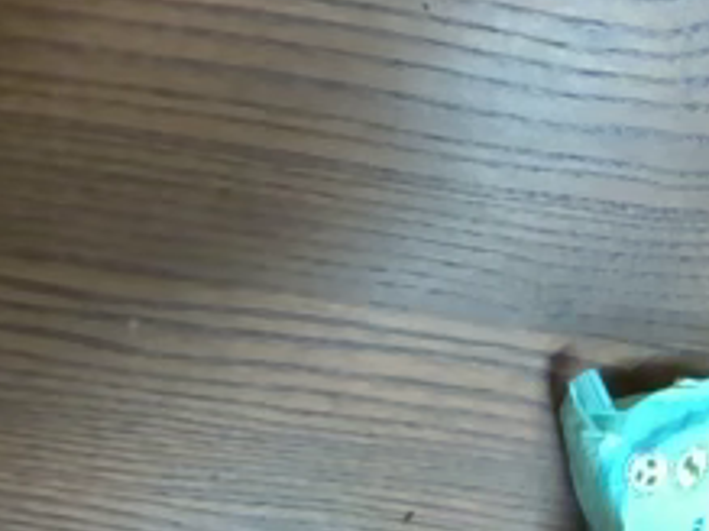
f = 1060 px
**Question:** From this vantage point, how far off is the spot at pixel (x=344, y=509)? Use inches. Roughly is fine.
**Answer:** The spot at pixel (x=344, y=509) sits about 12in away.

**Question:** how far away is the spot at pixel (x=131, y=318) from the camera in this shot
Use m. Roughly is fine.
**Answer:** I'd say 0.30m.

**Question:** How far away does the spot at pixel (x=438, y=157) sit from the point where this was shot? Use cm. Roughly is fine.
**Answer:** The spot at pixel (x=438, y=157) sits about 29cm away.

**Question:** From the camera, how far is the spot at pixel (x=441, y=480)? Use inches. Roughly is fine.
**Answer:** It's about 12in away.

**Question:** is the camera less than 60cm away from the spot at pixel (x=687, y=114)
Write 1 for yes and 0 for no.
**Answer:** 1

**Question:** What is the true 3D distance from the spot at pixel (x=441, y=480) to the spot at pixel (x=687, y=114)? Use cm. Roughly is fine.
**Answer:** approx 13cm

